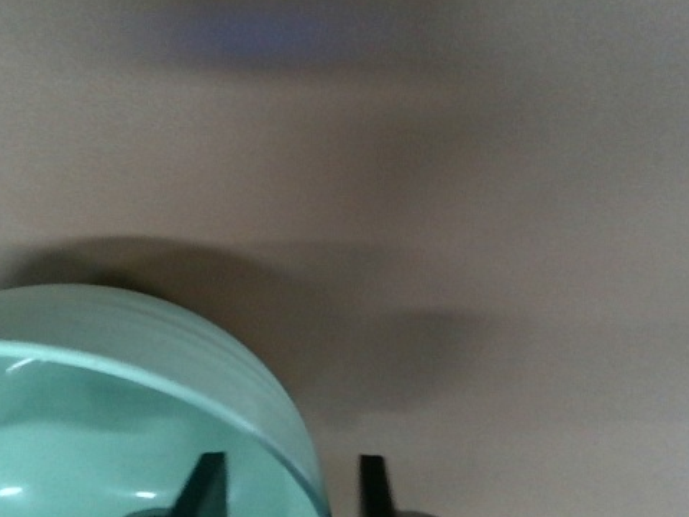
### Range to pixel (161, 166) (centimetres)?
14.1 centimetres

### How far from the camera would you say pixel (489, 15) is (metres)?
0.125 metres

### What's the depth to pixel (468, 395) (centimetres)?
18.3 centimetres

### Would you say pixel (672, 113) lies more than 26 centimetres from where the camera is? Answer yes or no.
no

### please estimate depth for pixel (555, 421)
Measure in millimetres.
190 millimetres

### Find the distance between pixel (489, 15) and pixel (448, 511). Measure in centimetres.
17.9 centimetres

